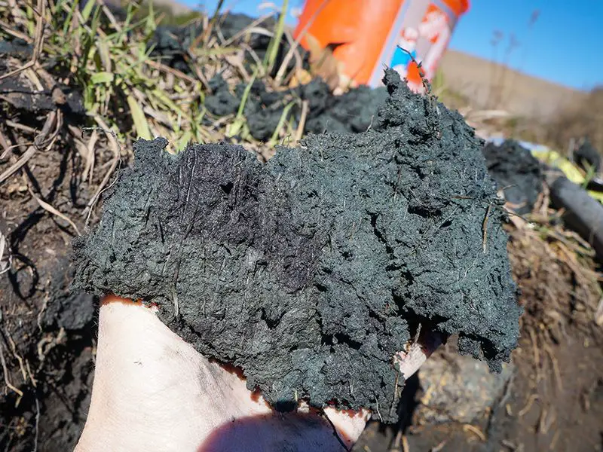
Operator: Next, the distance between the point at <398, 316> and the dark mud clump at <316, 251>. Measure in metres.
Robot: 0.052m
Operator: How far is the dark mud clump at <316, 251> from me, looking through this camera, in metres?
Robot: 0.239m
Operator: Camera-wise, the point at <15, 118> or the point at <245, 227>, which is closer?
Robot: the point at <245, 227>
Operator: Estimate the camera's range to the point at <330, 313>. Measure in metres.
Robot: 0.237m
Operator: Range to the point at <398, 316>, in metres?
Robot: 0.248m
Operator: What's the length of the vector from the point at <330, 313> to the point at <15, 118>, in metres?
Robot: 0.204m
